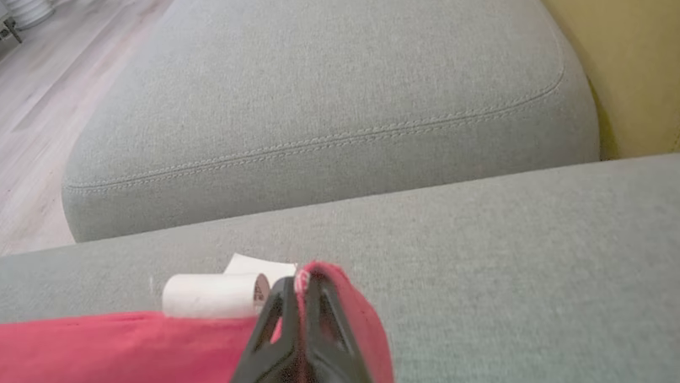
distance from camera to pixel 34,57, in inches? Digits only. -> 82.8
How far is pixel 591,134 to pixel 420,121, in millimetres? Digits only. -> 140
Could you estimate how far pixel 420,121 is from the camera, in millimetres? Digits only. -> 357
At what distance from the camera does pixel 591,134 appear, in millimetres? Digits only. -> 366
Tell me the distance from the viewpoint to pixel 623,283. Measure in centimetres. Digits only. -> 17.4
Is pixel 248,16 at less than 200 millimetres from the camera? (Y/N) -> N
